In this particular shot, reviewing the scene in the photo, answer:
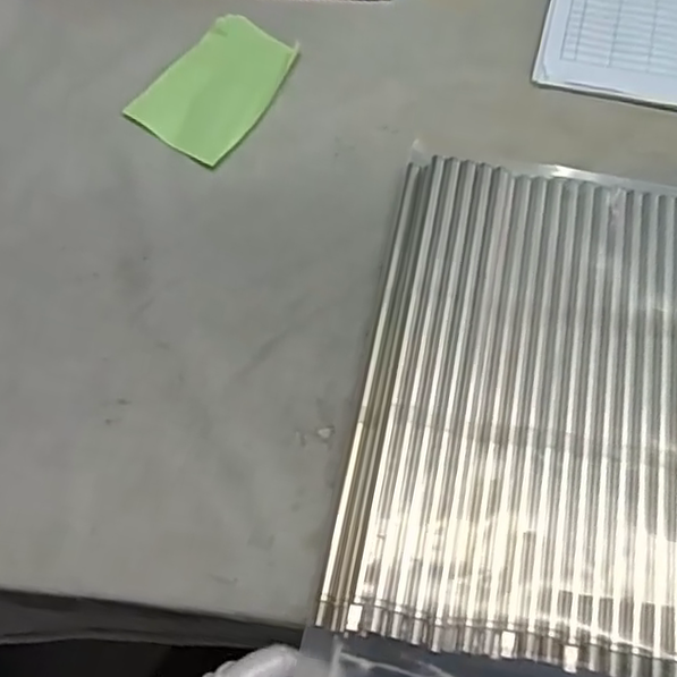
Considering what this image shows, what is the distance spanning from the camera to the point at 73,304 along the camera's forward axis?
37.0 centimetres

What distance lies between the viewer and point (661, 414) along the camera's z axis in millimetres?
308

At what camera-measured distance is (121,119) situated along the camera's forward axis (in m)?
0.420

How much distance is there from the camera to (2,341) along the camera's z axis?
36.3 cm

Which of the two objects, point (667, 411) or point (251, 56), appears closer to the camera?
point (667, 411)

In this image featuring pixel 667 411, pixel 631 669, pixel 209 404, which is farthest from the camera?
pixel 209 404

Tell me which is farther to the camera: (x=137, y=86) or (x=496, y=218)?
(x=137, y=86)

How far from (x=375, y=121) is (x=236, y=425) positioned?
18.5cm

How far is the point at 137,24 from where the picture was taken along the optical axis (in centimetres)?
44.8

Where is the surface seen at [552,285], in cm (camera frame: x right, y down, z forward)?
(10.2, -2.5, 34.2)

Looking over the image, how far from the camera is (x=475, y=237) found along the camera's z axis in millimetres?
350

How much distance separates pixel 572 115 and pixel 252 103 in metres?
0.177

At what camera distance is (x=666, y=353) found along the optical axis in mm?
322

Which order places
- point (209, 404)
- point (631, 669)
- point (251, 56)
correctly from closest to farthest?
1. point (631, 669)
2. point (209, 404)
3. point (251, 56)

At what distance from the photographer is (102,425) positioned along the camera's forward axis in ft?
1.118

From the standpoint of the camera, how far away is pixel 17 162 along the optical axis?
41.4 centimetres

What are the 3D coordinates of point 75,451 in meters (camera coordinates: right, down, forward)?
(-0.117, 0.051, 0.335)

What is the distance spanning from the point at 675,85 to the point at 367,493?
289 mm

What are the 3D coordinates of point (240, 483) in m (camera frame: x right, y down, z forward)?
(-0.042, 0.064, 0.322)

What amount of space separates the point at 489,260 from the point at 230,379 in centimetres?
13.4

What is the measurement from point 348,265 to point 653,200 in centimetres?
15.5

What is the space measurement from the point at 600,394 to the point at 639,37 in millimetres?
229

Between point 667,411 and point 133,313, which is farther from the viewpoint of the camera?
point 133,313
